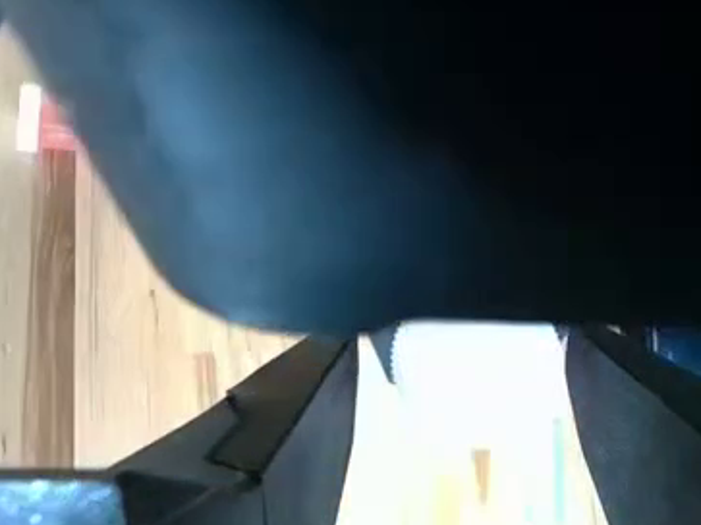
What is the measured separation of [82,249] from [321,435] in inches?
9.11

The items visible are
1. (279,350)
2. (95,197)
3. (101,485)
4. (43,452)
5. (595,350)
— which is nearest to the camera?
(101,485)

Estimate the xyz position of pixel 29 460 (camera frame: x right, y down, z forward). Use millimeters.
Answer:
(-124, 77, 260)

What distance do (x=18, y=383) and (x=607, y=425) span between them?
0.799ft

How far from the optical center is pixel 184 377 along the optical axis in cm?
28.7

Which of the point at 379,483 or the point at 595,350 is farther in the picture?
the point at 379,483

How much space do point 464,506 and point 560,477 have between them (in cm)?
6.9

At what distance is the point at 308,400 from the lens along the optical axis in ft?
0.24

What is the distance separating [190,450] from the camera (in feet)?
0.21

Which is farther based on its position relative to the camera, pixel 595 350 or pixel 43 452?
pixel 43 452

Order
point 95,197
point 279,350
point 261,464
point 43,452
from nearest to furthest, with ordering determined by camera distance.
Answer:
point 261,464 < point 43,452 < point 95,197 < point 279,350

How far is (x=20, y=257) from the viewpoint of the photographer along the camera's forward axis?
10.66 inches

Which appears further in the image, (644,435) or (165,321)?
(165,321)

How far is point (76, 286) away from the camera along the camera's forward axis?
277 millimetres

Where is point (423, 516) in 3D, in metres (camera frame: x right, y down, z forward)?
(0.038, 0.129, 0.319)

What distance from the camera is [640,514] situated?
0.08 metres

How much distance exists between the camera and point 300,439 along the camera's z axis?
6.9 centimetres

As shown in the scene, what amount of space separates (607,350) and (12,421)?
9.63 inches

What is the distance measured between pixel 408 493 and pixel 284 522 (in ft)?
0.89

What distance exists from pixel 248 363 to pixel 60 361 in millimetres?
77

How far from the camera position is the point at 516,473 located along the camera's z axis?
0.35 metres

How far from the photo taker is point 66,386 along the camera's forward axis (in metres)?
0.27

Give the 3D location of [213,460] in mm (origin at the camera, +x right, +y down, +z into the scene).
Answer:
(-13, 19, 62)
